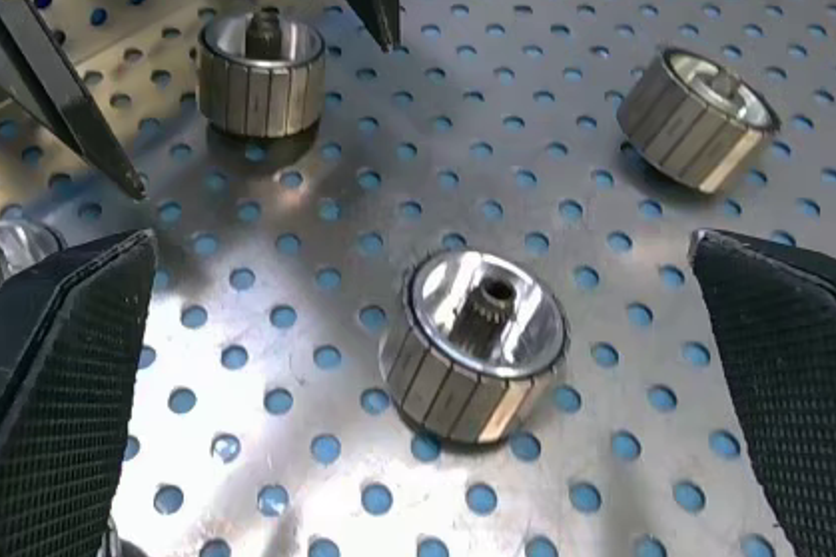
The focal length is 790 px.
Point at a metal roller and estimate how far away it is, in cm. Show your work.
Location: (693, 116)
Opposite edges: (642, 74), (745, 165)
Apparent span = √((745 − 642)² + (165 − 74)²) = 137 px
Real span ≈ 3.5 cm
Distance from the camera = focal length × real span / apparent span = 790 × 3.5 / 137 = 20.2 cm
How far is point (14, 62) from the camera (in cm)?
17.3
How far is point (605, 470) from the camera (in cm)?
16.4
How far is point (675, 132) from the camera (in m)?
0.20
